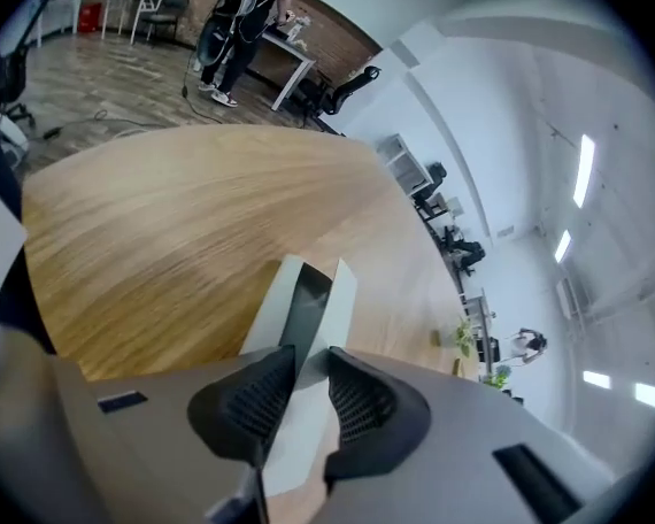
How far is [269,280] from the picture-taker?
14.3 cm

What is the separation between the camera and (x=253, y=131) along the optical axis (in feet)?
0.624

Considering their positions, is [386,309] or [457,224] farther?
[457,224]

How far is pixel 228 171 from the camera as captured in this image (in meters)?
0.149

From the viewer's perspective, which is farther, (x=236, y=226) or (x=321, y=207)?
(x=321, y=207)

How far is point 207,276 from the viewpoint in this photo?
0.364ft

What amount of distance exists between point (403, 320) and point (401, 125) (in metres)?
3.050

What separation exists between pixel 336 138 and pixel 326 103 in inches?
77.23

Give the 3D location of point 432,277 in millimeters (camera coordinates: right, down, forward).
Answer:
(296, 43, 450)

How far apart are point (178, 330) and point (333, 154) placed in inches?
14.34

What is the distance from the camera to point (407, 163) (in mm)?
2694

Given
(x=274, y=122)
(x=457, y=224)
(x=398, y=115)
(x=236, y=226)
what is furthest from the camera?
(x=457, y=224)

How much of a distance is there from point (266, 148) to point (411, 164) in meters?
3.339

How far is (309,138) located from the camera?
0.914 feet

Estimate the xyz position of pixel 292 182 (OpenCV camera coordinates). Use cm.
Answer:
(-4.4, -10.3, 20.7)

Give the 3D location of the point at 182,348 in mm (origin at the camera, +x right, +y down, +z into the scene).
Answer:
(-94, 57, 85)

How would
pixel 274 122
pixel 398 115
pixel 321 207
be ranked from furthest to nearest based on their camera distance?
pixel 398 115 → pixel 274 122 → pixel 321 207

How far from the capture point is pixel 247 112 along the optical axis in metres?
1.287

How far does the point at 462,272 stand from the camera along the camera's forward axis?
464.8 cm

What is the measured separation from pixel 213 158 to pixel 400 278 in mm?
334

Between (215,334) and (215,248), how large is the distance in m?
0.066

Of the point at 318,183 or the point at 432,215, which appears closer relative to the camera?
the point at 318,183

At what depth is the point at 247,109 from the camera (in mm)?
1297
